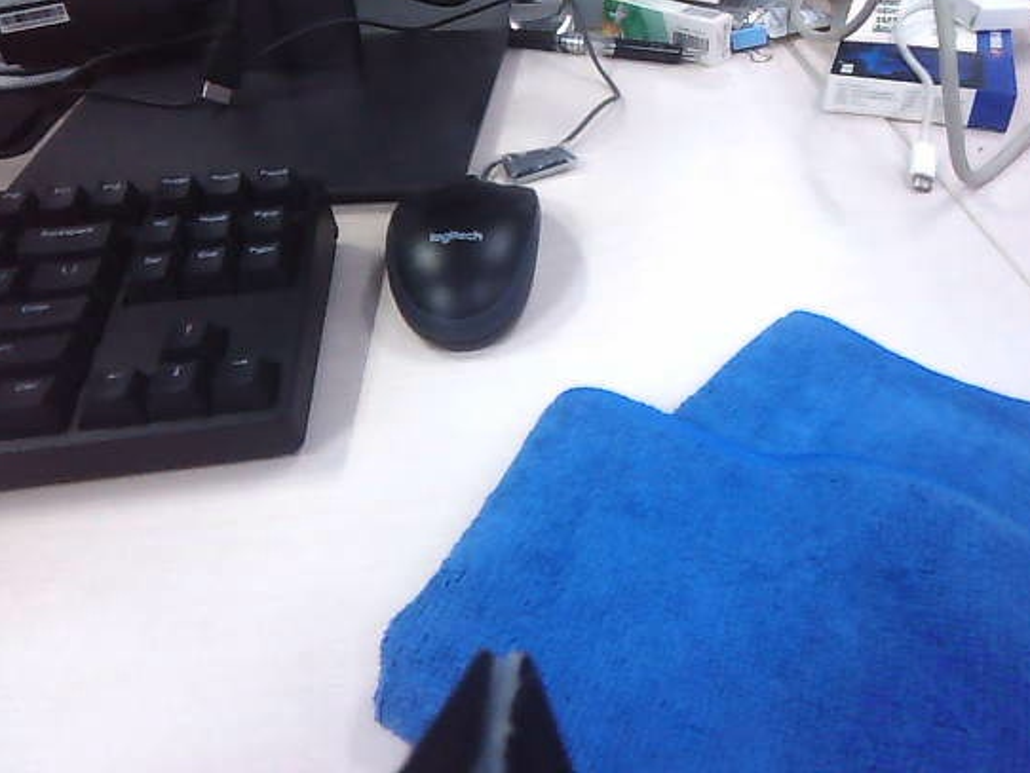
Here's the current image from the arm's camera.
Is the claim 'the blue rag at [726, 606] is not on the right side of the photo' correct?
No.

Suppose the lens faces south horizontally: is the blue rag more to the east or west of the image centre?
West.

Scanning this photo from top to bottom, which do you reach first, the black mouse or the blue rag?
The black mouse.

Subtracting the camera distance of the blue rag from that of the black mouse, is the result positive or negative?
Positive.

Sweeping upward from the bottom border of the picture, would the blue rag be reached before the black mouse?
Yes.

